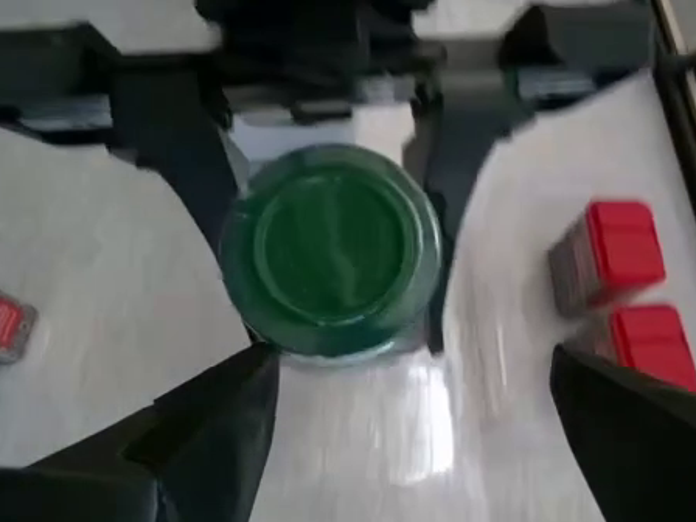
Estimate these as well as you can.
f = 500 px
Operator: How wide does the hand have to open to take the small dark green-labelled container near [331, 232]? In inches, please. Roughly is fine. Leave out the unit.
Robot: 2
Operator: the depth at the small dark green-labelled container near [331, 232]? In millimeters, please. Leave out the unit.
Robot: 104
